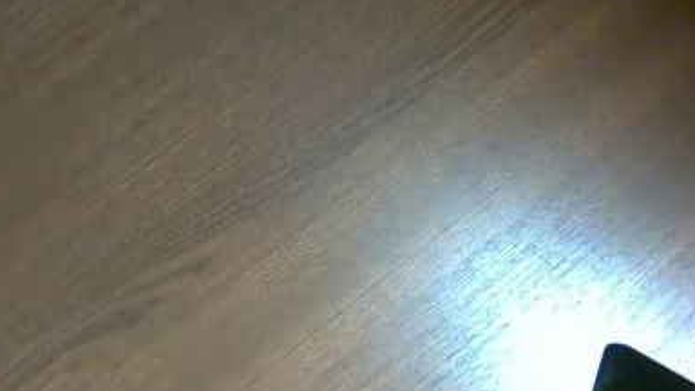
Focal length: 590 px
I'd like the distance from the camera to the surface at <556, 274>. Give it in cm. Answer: About 39.9 centimetres.
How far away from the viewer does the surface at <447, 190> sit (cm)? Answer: About 37.5 centimetres.
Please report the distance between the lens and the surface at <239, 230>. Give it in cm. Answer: About 34.7 centimetres.
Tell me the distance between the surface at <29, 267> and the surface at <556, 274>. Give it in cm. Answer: About 32.5 centimetres.
